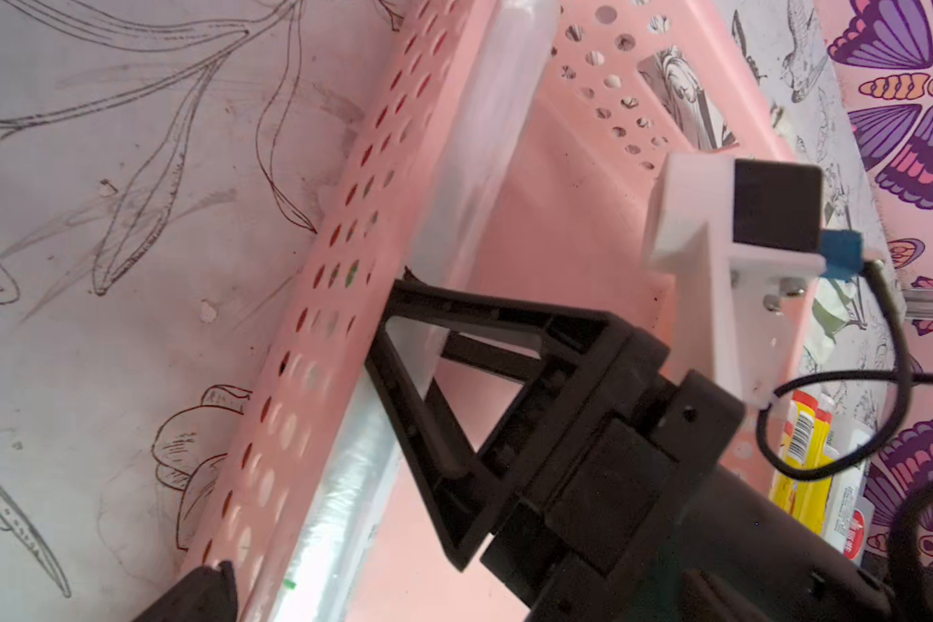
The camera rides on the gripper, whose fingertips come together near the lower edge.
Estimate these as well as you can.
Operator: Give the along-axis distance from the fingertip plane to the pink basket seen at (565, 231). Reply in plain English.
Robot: Projected onto the approach axis, the distance from the fingertips to the pink basket seen at (565, 231) comes to 7.4 in.
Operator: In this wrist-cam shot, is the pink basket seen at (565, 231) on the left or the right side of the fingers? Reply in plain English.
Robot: With respect to the fingers, the pink basket seen at (565, 231) is located on the right.
